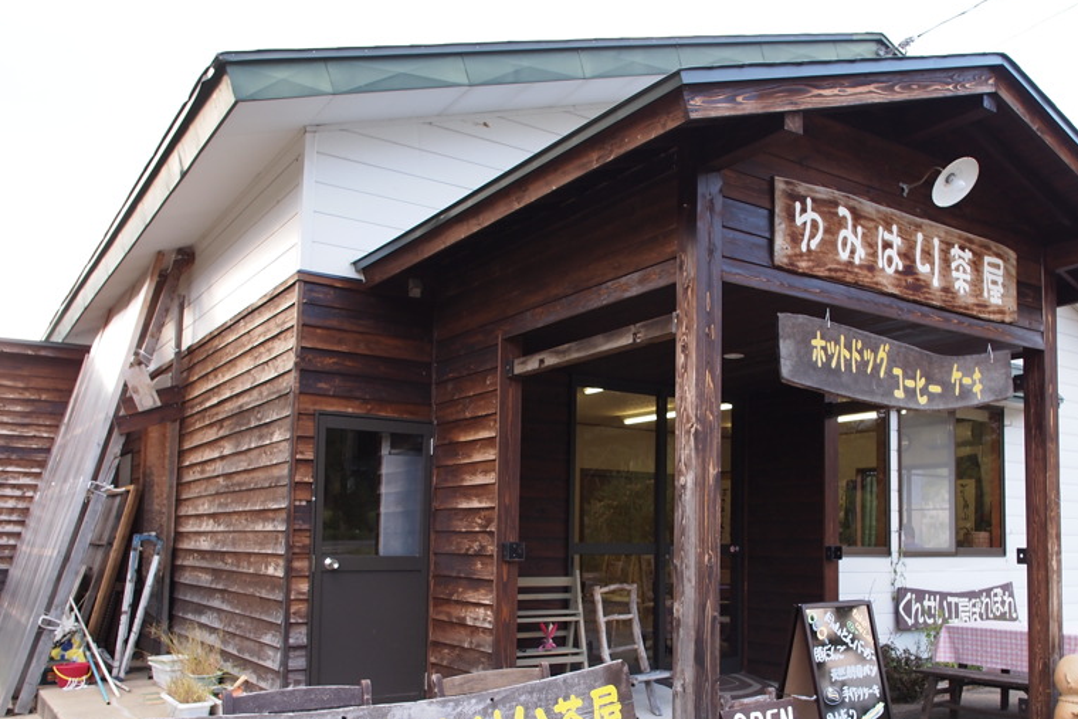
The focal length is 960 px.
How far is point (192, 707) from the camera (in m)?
5.730
